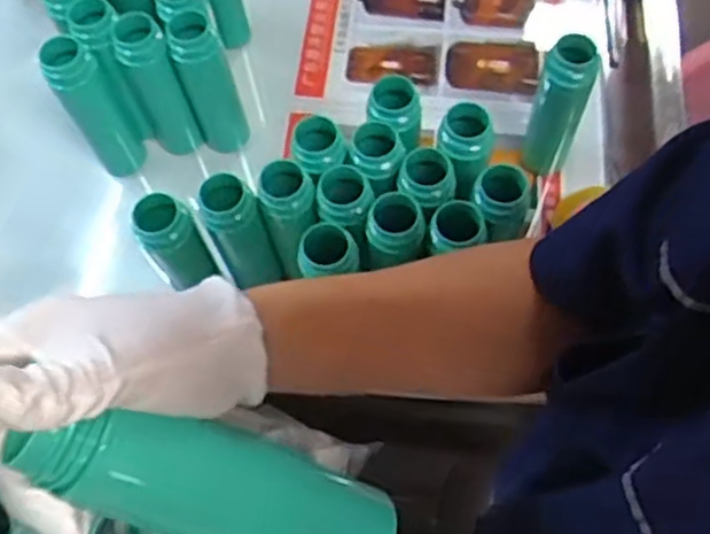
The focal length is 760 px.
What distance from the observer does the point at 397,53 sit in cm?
86.1

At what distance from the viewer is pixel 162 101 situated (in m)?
0.748

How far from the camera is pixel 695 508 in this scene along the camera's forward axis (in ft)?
0.985

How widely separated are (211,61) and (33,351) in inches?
18.75

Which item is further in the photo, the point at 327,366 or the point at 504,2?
the point at 504,2

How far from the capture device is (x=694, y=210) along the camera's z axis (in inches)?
11.80

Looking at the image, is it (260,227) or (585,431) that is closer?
(585,431)

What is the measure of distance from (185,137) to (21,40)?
42.0 centimetres

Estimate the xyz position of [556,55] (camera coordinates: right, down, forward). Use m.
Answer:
(0.174, -0.182, 0.646)

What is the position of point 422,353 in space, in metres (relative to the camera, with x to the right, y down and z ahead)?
(0.031, 0.039, 0.346)

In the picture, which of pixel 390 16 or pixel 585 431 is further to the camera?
pixel 390 16

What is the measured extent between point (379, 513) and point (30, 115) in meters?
0.960

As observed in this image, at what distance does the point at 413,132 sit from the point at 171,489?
41.5 cm

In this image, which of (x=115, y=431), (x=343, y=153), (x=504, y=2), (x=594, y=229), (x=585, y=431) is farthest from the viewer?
(x=504, y=2)

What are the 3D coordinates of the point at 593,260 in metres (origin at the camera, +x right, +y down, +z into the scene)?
(0.109, -0.003, 0.342)

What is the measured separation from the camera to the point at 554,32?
2.867 feet

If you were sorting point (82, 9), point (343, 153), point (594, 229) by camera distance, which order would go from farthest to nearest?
point (82, 9) > point (343, 153) > point (594, 229)

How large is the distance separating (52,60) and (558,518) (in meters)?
0.573

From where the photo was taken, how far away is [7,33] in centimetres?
104.5

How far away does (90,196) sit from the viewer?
120.8 centimetres

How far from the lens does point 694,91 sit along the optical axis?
93.2 cm

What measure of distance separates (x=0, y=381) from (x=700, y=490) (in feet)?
0.854

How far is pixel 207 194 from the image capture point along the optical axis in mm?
602
